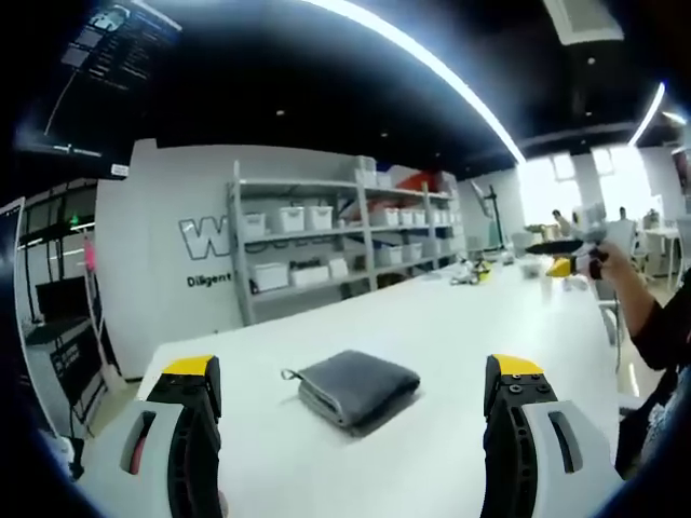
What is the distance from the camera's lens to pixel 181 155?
2.064 metres

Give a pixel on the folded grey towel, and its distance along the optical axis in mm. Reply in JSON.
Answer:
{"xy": [356, 384], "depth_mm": 346}

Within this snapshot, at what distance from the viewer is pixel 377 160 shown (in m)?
4.171

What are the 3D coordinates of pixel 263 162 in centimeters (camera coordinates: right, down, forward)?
(-116.4, -131.2, 280.4)

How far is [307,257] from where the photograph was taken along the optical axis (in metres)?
3.121

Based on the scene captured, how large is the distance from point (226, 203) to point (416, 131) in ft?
10.005

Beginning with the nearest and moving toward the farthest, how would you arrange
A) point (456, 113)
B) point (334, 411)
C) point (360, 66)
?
point (334, 411), point (360, 66), point (456, 113)

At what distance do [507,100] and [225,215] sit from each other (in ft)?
14.631

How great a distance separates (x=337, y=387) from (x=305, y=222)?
2254 mm

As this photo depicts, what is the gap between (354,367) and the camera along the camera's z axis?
1.347ft

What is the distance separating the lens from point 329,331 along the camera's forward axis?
0.786 metres

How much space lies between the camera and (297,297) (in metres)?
2.948

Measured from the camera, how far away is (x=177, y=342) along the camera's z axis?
2.380 ft

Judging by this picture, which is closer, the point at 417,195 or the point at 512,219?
the point at 417,195

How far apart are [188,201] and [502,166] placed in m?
6.644

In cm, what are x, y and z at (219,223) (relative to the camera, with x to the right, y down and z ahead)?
(-153.5, -41.2, 240.8)

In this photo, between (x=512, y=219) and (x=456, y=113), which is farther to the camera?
(x=512, y=219)

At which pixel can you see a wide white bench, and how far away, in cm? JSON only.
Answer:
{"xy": [455, 325], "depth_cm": 65.4}

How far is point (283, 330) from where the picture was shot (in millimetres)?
847
